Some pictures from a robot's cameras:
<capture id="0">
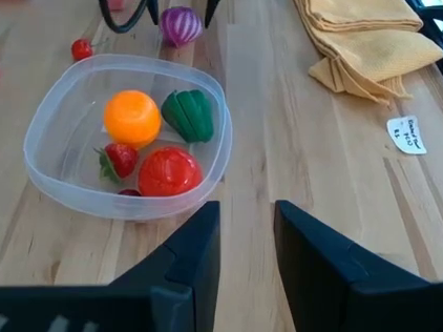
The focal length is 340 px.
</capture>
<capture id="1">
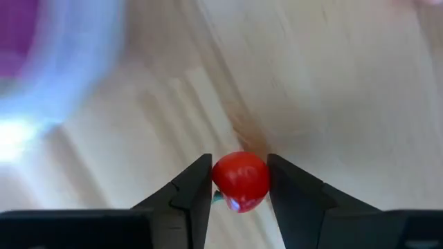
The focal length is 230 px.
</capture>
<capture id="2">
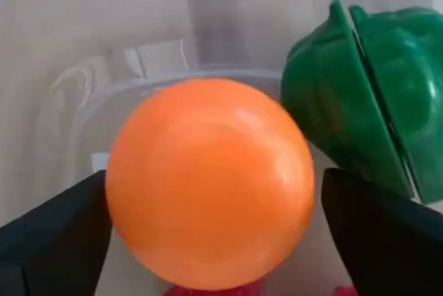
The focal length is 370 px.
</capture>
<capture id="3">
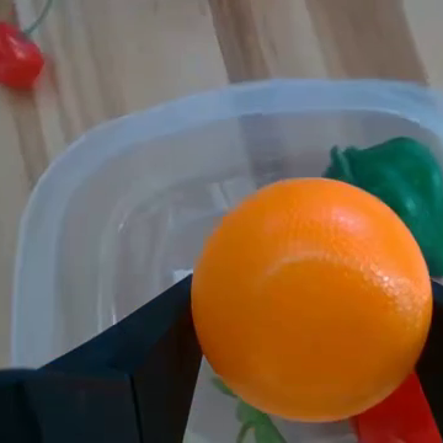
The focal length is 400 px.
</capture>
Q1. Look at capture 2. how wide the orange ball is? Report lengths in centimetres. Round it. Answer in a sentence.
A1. A gripper closing on the orange ball needs an opening of about 5 cm.

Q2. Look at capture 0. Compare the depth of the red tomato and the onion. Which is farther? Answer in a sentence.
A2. Of the red tomato and the onion, the more distant from the viewpoint is the onion.

